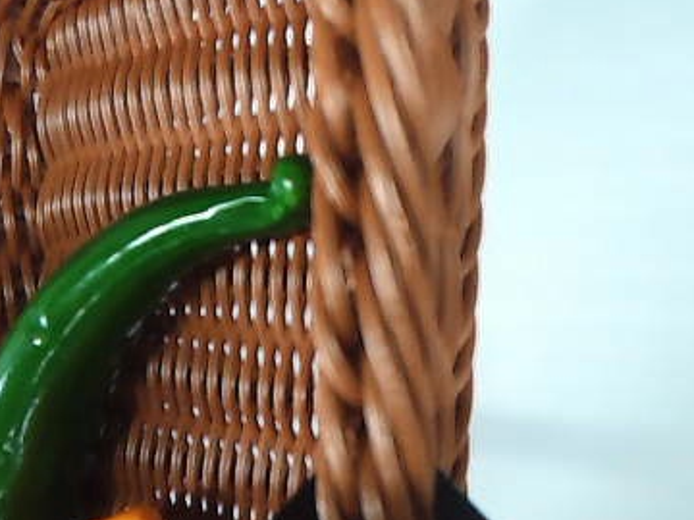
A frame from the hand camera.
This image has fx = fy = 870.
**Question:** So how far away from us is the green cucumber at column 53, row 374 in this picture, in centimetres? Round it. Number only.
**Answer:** 20

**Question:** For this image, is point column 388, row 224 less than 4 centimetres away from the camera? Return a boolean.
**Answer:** false

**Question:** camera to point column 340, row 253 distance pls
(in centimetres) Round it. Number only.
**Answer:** 10

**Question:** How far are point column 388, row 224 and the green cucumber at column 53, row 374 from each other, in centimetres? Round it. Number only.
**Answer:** 12

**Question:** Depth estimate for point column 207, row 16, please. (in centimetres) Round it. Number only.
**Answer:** 21

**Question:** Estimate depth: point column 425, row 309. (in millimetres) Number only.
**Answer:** 103

